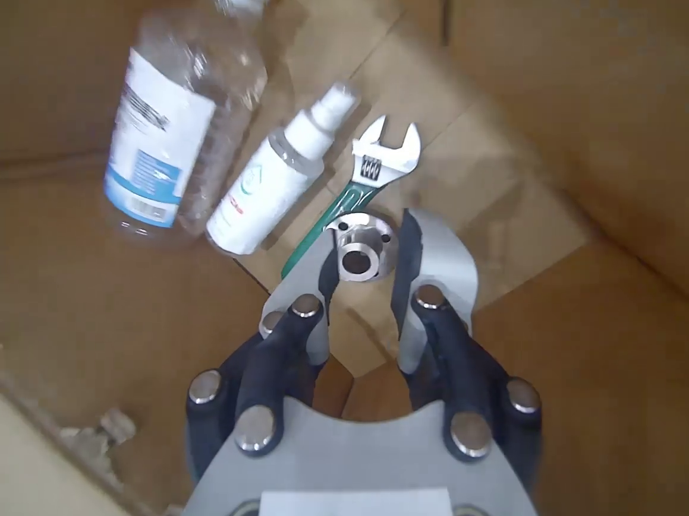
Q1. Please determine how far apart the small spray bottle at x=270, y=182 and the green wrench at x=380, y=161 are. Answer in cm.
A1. 6.8 centimeters

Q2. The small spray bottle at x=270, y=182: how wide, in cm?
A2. 3.6 centimeters

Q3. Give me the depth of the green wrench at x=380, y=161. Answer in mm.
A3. 177 millimeters

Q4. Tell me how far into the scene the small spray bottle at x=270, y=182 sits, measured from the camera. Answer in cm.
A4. 17.1 centimeters

